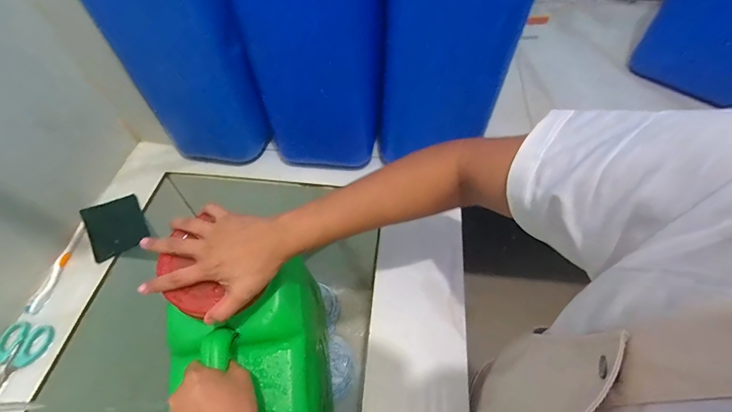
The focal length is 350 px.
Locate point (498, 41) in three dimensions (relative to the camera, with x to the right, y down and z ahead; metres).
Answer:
(0.154, -0.192, 0.412)

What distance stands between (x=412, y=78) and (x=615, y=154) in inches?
12.34

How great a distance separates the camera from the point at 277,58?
0.490 m

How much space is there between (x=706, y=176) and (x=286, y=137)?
524 mm

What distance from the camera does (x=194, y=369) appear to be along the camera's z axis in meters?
0.340

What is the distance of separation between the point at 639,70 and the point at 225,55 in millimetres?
856

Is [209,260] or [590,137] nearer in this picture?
[590,137]

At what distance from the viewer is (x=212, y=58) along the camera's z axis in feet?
1.641

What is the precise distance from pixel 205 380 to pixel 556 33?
3.274 ft

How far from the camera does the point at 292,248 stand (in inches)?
14.58

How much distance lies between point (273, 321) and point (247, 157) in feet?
1.046

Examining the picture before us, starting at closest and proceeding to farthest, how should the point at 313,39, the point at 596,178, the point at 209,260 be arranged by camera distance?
1. the point at 596,178
2. the point at 209,260
3. the point at 313,39

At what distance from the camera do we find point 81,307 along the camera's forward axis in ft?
1.670

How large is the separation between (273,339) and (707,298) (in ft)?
1.296

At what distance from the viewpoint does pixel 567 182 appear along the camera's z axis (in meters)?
0.231

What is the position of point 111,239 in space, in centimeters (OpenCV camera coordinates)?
(-39.9, 5.3, 55.5)

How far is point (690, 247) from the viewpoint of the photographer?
0.562 feet

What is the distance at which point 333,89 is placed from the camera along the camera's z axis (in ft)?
1.697

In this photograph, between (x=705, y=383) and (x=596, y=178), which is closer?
(x=705, y=383)

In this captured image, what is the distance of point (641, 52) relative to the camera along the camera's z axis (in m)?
0.738

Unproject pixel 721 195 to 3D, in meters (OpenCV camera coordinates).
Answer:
(0.160, -0.005, 0.159)

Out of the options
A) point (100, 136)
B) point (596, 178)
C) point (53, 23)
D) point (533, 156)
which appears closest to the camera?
point (596, 178)

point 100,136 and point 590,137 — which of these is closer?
point 590,137
